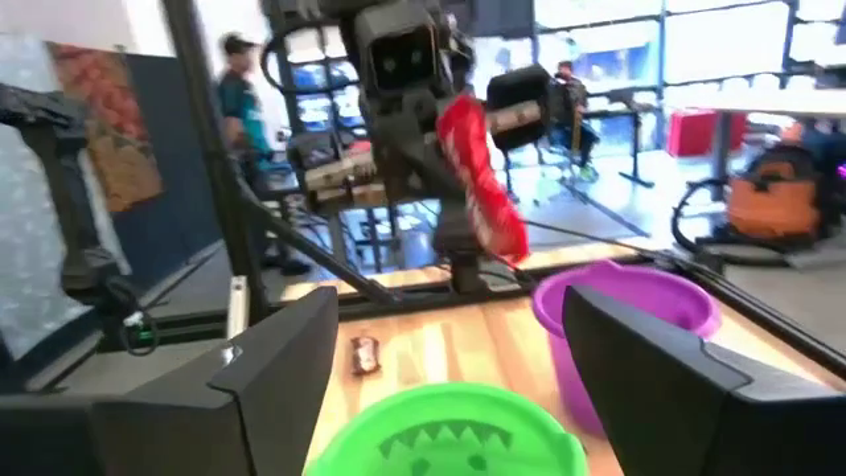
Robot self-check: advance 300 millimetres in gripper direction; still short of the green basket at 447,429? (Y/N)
N
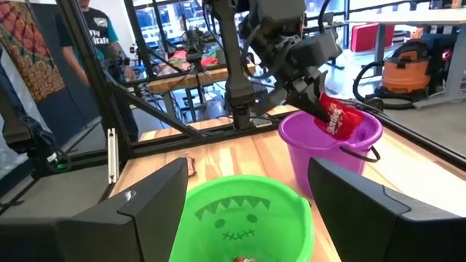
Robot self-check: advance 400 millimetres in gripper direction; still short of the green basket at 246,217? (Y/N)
N
